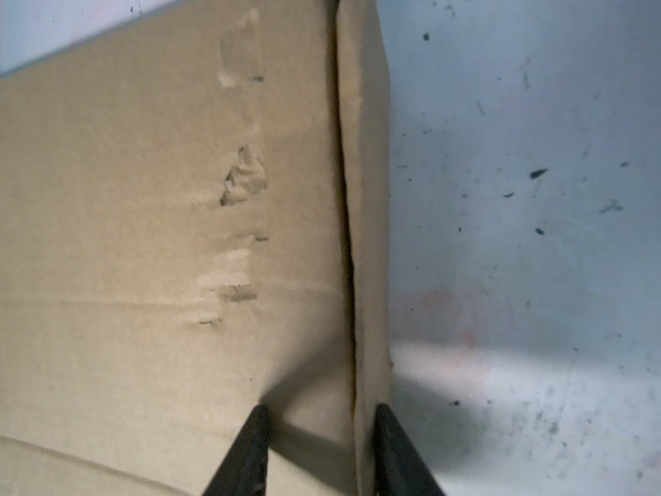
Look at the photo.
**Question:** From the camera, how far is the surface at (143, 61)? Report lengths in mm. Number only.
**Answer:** 91

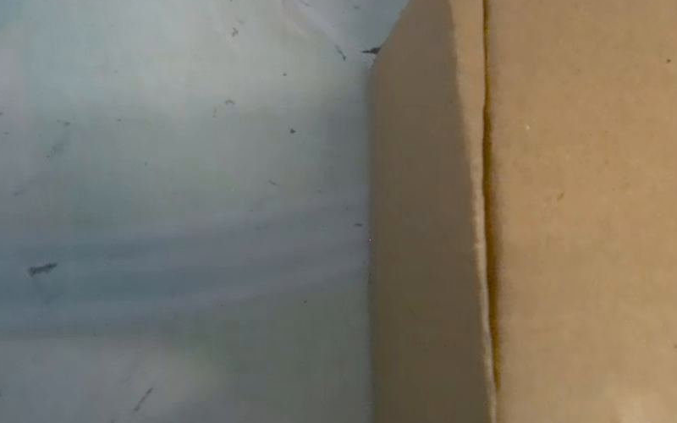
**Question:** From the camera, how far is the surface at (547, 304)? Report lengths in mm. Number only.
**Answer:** 88

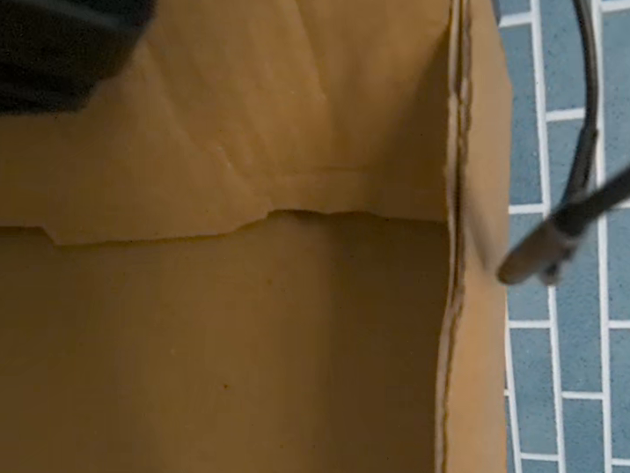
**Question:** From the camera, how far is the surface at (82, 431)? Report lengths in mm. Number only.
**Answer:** 163

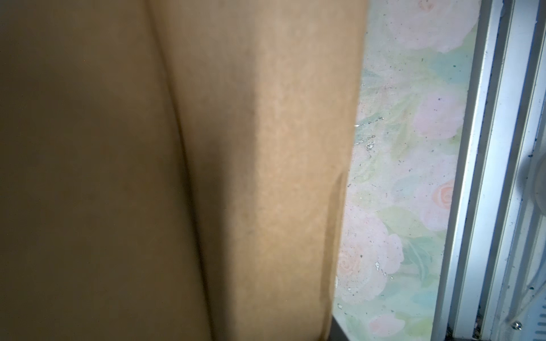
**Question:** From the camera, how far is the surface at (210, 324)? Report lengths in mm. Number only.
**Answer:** 65

